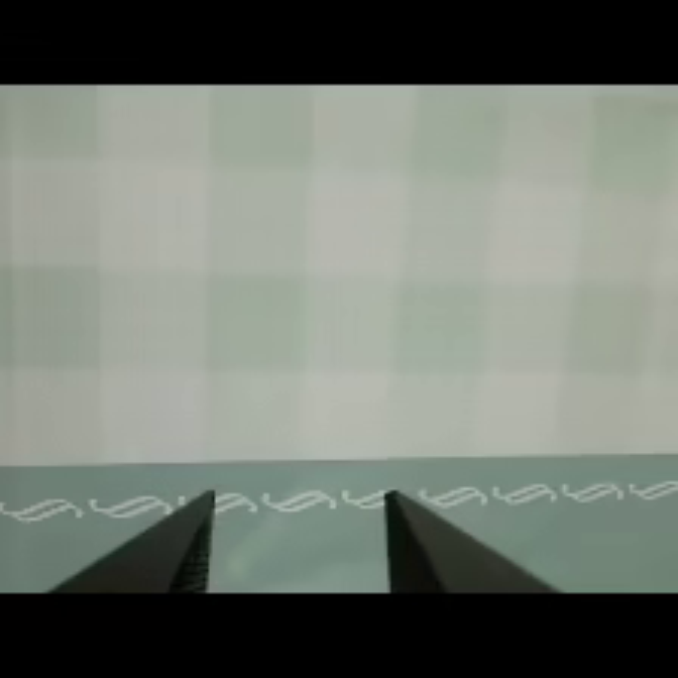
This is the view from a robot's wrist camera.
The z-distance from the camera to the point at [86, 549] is 11.7 inches.
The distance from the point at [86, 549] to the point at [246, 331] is 4.6 inches.
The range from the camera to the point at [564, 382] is 12.9 inches.
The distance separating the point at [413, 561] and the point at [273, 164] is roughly 7.0 inches.
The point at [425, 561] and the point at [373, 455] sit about 6.3 inches from each other.
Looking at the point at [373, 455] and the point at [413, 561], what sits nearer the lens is the point at [413, 561].
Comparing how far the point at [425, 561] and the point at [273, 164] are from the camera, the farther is the point at [273, 164].
